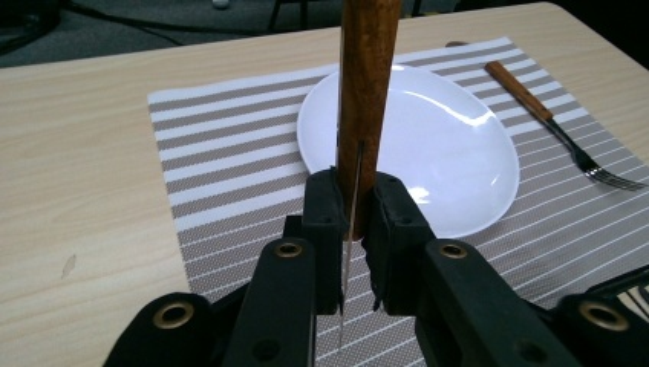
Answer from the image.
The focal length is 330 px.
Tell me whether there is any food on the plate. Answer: No, the plate looks empty.
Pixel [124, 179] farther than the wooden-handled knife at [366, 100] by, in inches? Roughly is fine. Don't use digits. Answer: Seven inches
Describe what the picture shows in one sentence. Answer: A black gripper holds a wooden-handled utensil in front of a white plate on a placemat, with a fork lying to the right on a light wooden table.
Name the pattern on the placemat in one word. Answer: Striped
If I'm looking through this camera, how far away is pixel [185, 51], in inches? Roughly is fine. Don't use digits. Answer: Fourteen inches
